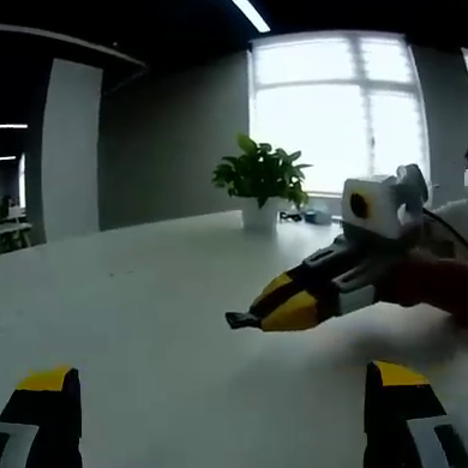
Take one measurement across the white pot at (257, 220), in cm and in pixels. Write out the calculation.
Physical span ~ 12.9 cm
Edge pixels: (243, 216), (276, 216)
Span in the image = 276 - 243 = 33 px
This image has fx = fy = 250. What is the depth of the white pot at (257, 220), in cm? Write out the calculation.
Depth = focal length * physical span / span in the image = 250 * 12.9 / 33 = 97.7 cm
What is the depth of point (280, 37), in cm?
192.9
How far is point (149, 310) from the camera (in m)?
0.32
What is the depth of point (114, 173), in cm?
312.8
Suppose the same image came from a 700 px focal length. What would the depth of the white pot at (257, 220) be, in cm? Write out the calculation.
Depth = focal length * physical span / span in the image = 700 * 12.9 / 33 = 273.6 cm
